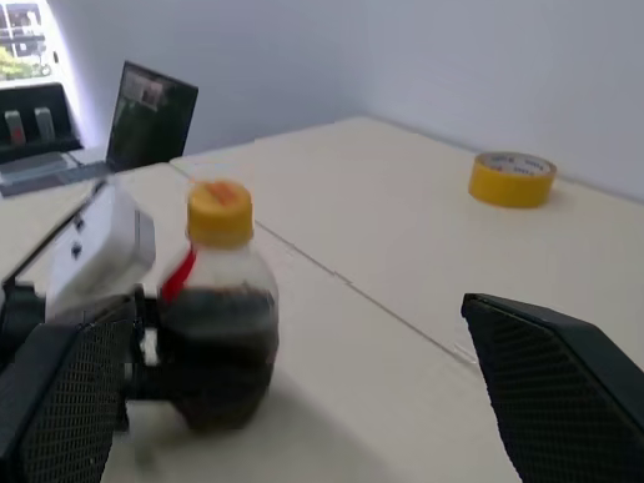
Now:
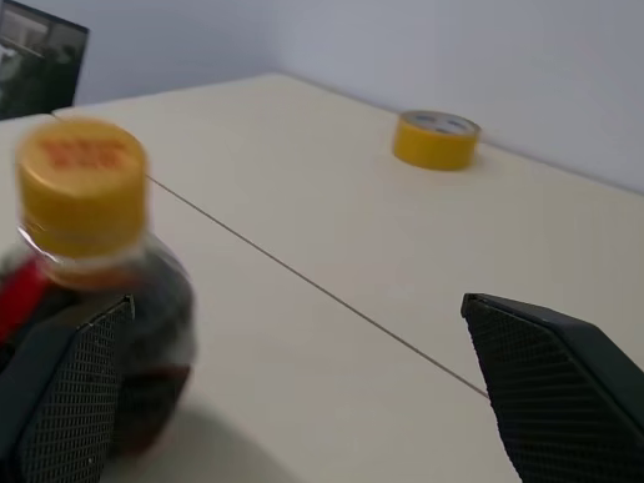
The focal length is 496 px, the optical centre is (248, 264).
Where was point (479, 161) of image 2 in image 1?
[557, 199]
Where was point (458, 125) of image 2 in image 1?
[535, 165]
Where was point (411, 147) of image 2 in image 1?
[485, 187]
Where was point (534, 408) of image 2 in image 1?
on the gripper
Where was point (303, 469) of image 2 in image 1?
[382, 455]
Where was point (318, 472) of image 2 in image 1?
[394, 458]
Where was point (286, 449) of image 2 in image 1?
[369, 439]
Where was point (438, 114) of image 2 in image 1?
[516, 155]
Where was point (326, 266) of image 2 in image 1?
[405, 297]
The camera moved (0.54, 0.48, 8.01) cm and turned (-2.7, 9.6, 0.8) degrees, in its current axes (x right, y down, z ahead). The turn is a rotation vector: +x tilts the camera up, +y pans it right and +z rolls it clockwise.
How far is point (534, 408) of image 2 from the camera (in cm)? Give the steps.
Same point in image 1: it moves with the camera, so can't triangulate
Depth ≈ 7.8 cm
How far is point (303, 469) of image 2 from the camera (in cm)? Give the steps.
Same point in image 1: (382, 455)
Lens distortion: small
With the camera's turn undone = (382, 455) rotated by (2.7, -9.6, -0.8) degrees = (297, 422)
Parallax in y = 422 - 469 = -47 px
Pixels from centre = 422 - 264 = 158 px
Depth = (focal length * move down - pixels from centre * move ahead) / parallax = (496 * 0.48 - 158 * 8.01) / (-47) = (238.08 - 1265.58) / (-47) = -1027.5 / (-47) = 21.9 cm
